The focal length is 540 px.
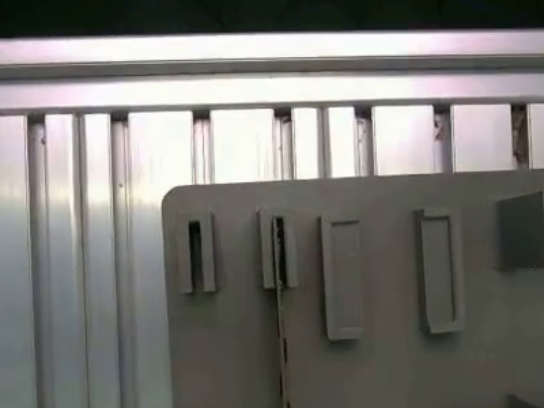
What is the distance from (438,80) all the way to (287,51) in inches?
3.03

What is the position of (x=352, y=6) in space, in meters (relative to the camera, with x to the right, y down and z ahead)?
(0.165, -0.404, 1.151)

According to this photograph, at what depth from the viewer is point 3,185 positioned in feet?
0.84

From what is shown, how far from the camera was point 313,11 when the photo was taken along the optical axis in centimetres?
114.3

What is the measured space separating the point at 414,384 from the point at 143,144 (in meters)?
0.17

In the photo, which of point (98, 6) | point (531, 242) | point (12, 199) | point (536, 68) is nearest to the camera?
point (531, 242)

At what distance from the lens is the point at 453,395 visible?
25.3 centimetres

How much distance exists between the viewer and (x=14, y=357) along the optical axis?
248mm

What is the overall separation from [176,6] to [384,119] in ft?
3.14

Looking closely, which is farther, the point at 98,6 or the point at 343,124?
the point at 98,6

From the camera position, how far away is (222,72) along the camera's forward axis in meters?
0.28

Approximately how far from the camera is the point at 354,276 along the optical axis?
0.811ft

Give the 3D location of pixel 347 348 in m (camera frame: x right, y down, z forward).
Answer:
(0.036, 0.069, 0.252)

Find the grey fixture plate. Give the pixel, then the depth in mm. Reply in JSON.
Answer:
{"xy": [392, 388], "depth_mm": 251}

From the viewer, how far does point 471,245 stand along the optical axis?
261 mm

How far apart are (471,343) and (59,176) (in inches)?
8.47

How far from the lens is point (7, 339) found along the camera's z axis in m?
0.25

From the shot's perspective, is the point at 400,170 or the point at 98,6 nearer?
the point at 400,170
